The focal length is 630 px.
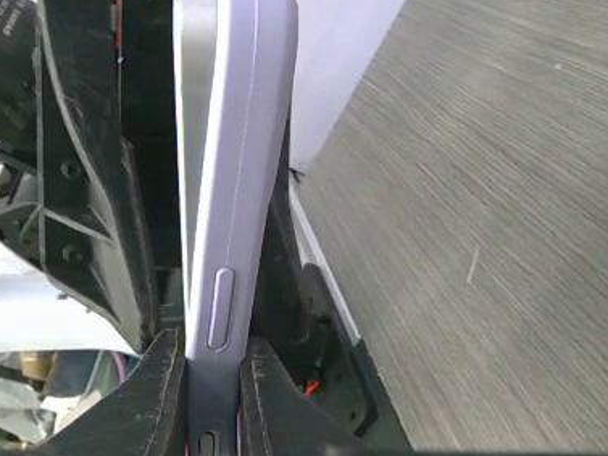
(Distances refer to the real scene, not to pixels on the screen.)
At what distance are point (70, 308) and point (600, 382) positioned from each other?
338mm

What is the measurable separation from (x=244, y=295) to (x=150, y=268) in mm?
58

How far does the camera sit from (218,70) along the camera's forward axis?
0.101 metres

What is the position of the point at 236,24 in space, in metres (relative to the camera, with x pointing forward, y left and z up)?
(0.098, 0.011, 0.031)

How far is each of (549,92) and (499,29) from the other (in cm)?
9.5

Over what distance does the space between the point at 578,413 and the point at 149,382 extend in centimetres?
24.2

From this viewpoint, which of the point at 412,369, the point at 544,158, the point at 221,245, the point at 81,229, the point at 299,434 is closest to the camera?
the point at 299,434

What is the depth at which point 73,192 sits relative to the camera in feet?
0.674

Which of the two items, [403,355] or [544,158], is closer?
[544,158]

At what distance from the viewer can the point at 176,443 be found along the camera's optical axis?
0.301 feet

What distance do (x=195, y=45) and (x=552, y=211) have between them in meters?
0.276

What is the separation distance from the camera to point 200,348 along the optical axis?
4.67 inches

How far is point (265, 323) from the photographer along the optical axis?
0.175m

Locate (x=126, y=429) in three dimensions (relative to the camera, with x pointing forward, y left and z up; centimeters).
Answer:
(8.3, 2.4, -2.8)

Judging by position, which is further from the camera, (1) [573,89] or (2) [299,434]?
(1) [573,89]

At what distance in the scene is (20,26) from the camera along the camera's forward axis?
0.264 meters

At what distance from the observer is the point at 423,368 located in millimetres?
393

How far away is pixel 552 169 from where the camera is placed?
14.37 inches

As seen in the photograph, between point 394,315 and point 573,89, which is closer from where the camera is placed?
point 573,89

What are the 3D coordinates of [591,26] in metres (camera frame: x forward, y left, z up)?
(0.384, -0.159, 0.112)

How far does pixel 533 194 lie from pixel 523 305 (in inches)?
2.63

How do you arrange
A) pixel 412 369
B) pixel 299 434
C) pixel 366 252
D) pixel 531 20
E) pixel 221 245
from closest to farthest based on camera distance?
1. pixel 299 434
2. pixel 221 245
3. pixel 412 369
4. pixel 531 20
5. pixel 366 252

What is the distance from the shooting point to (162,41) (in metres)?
0.208
